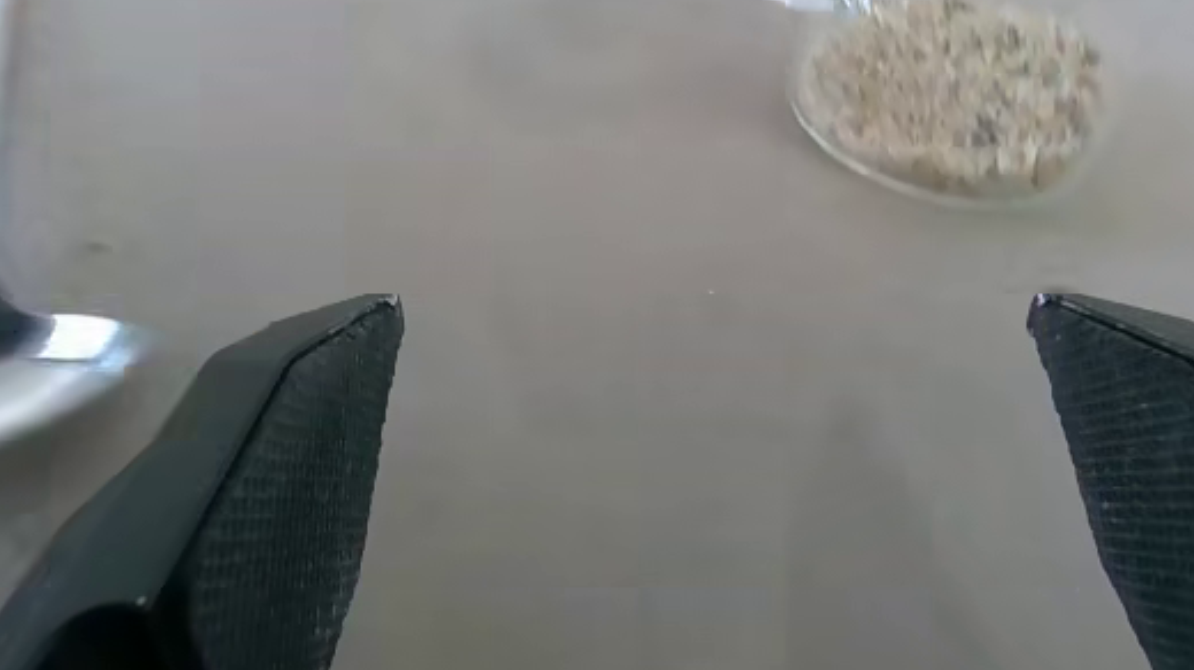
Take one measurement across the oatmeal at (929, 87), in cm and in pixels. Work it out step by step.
Real size ≈ 5.5 cm
Opposite edges: (813, 59), (1092, 127)
Apparent size = sqrt((1092 - 813)^2 + (127 - 59)^2) = 287 px
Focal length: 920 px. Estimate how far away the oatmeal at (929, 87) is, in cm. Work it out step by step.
Depth = focal length * real size / apparent size = 920 * 5.5 / 287 = 17.6 cm
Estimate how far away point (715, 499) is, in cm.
11.6
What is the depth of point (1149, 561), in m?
0.080
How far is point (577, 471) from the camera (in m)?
0.114
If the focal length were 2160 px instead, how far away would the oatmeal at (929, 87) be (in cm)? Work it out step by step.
Depth = focal length * real size / apparent size = 2160 * 5.5 / 287 = 41.4 cm
